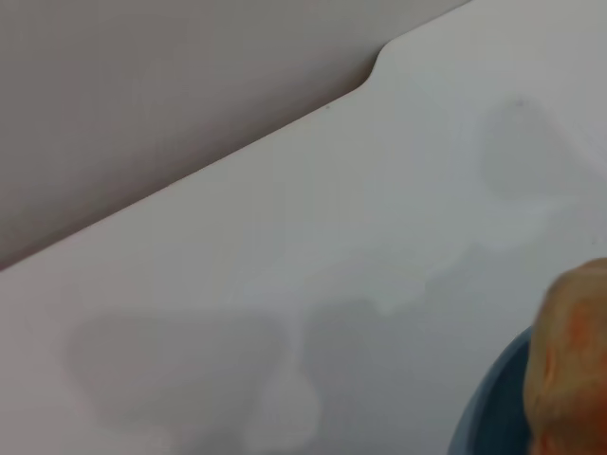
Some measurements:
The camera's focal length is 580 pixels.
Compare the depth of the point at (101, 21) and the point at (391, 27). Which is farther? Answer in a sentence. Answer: The point at (391, 27) is deeper.
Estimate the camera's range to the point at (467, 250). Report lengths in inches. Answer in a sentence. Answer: It's roughly 13.7 in from the lens.
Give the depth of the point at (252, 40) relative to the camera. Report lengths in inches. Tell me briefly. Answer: Depth: 13.3 in.
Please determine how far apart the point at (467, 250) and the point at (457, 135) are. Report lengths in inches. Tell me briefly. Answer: 3.7 in or so.
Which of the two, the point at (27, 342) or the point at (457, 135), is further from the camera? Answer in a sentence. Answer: The point at (457, 135) is further.
